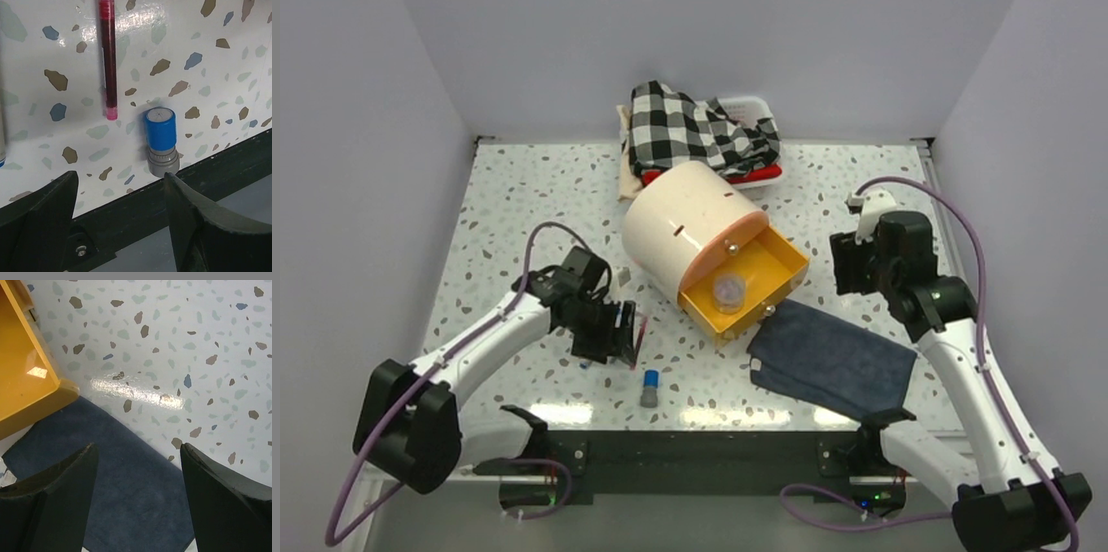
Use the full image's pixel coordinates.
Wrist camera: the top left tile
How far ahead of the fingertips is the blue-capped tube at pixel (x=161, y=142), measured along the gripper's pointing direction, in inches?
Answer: Approx. 1.8 inches.
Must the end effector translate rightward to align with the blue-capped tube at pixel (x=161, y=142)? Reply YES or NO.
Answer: YES.
